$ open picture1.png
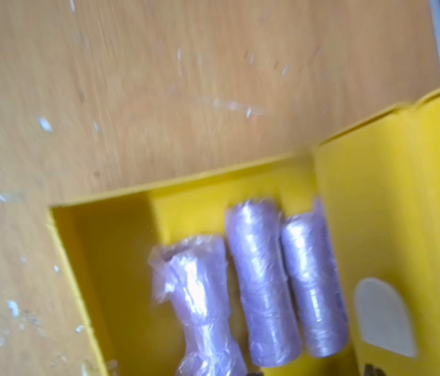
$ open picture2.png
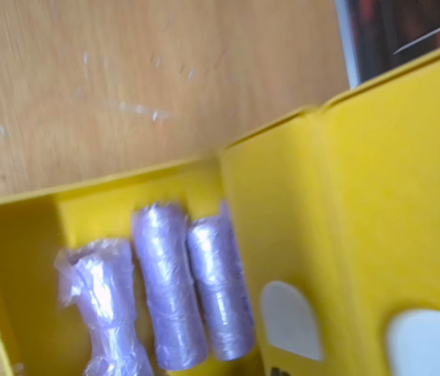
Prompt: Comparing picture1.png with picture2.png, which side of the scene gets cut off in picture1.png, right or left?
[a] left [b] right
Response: b

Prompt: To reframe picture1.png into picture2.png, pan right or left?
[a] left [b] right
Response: b

